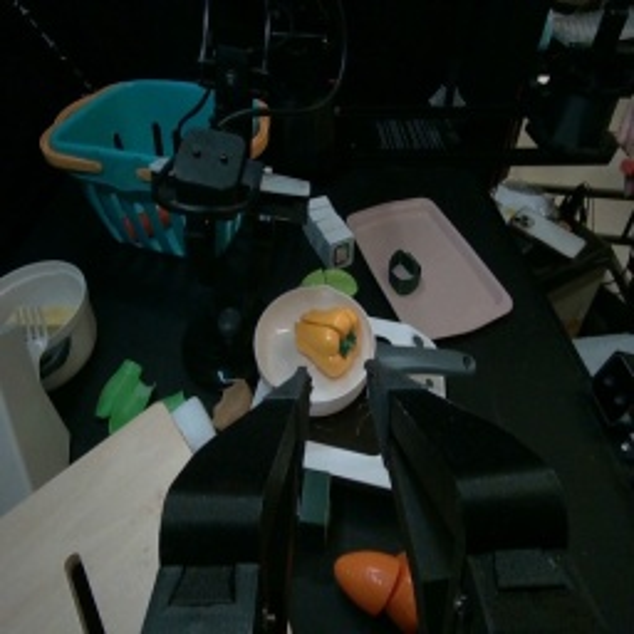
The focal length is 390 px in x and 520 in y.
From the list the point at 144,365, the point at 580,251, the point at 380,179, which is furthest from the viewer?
the point at 580,251

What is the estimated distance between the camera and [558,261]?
32.51 inches

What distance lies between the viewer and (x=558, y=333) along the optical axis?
452 millimetres

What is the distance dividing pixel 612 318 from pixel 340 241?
136.9cm

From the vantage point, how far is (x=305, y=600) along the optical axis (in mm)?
298

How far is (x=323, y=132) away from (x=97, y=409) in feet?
1.481

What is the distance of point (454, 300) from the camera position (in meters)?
0.482

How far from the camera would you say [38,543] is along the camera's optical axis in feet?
0.687

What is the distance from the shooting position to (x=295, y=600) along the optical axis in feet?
0.978

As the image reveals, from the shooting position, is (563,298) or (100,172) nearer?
(100,172)

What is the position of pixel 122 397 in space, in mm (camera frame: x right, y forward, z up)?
(-198, 390, -58)

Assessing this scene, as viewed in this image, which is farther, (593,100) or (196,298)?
(593,100)

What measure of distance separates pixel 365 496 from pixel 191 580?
294 millimetres

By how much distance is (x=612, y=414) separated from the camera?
36.6cm

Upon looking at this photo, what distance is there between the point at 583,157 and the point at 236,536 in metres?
0.825

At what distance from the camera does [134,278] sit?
511mm

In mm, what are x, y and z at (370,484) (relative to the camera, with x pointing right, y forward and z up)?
(41, 307, -97)

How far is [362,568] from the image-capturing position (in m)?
0.274

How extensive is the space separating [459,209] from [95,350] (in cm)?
52.3

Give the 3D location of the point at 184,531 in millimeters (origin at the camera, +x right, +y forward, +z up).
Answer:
(-24, 70, -29)

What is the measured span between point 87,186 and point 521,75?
0.839m

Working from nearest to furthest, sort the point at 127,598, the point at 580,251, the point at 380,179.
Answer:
the point at 127,598, the point at 380,179, the point at 580,251

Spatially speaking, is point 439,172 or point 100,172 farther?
point 439,172
